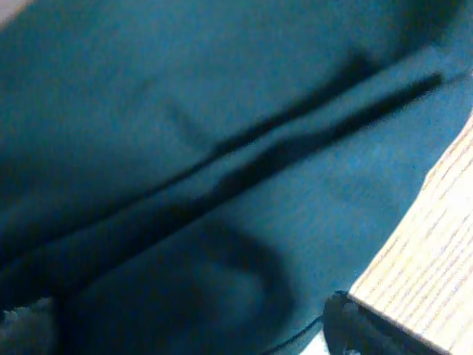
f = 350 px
[request] I need to know whether the black garment at [157, 169] is less than 3.3 inches from the hand's fingertips. Yes or no?
[reply] yes
